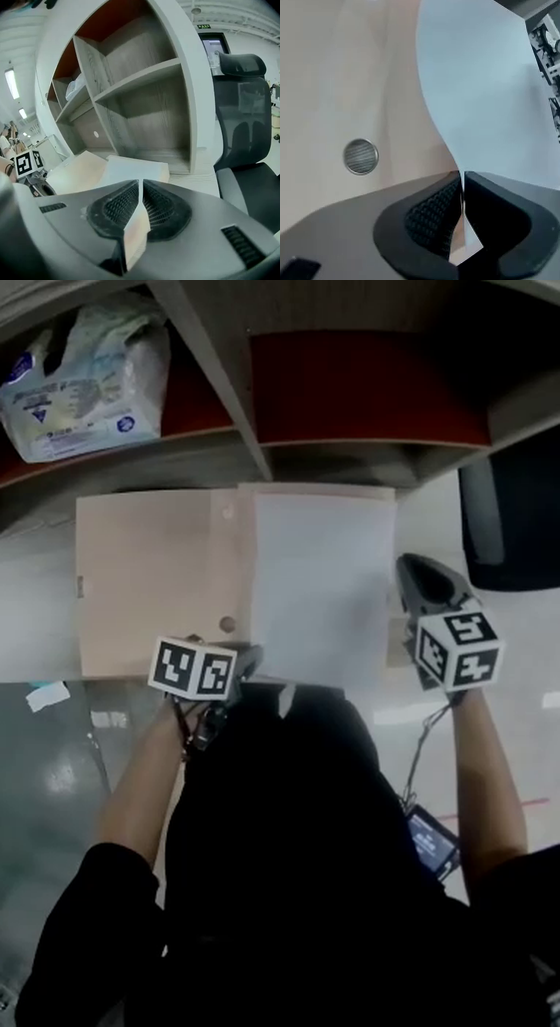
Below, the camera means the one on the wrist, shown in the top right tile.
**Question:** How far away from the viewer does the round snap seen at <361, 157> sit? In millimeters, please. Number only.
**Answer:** 129

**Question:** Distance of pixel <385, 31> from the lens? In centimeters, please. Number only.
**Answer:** 14.5

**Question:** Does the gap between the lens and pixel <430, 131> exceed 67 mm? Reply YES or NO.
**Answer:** YES

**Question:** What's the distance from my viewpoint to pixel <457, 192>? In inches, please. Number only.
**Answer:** 4.2

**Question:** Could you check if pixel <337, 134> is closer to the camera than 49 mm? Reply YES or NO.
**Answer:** NO

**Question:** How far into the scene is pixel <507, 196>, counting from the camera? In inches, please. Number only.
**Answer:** 2.8

